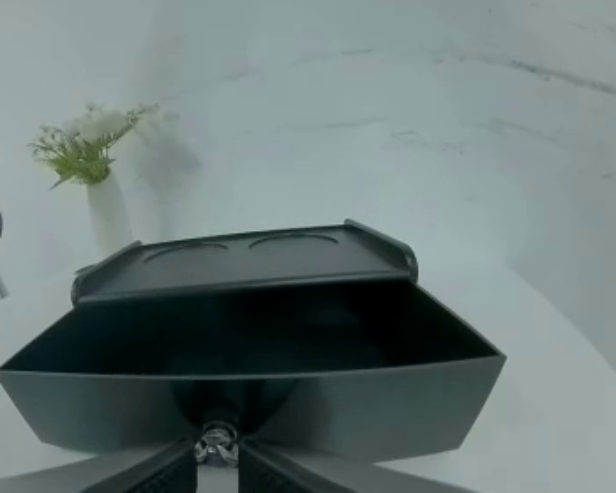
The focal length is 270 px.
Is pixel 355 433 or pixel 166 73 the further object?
pixel 166 73

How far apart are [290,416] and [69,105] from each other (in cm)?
74.3

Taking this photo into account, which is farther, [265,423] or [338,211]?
[338,211]

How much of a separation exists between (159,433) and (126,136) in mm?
557

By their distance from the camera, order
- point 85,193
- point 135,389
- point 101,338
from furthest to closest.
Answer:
1. point 85,193
2. point 101,338
3. point 135,389

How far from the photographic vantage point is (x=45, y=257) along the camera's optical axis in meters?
0.569

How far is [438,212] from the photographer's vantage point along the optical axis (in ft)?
1.371

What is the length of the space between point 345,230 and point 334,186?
6.82 inches

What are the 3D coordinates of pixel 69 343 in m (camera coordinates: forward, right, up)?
(0.114, -0.145, -0.056)

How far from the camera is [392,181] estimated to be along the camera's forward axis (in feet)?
1.368

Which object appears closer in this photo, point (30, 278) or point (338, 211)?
point (338, 211)

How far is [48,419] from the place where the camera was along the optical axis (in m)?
0.072

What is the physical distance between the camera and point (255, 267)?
0.577ft

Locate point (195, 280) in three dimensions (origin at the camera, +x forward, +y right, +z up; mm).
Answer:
(155, -69, -19)

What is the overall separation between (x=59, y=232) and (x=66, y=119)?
308mm

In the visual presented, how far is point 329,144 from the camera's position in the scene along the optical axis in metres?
0.417

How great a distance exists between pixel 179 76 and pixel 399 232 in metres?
0.442

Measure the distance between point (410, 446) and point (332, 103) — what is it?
1.370ft

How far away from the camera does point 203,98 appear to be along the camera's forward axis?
1.372 feet

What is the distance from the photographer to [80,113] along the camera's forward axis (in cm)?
44.4

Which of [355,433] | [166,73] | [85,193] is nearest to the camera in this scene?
[355,433]

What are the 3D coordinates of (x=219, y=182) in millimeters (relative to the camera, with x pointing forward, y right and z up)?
(452, -146, 114)

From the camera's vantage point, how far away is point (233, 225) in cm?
46.8
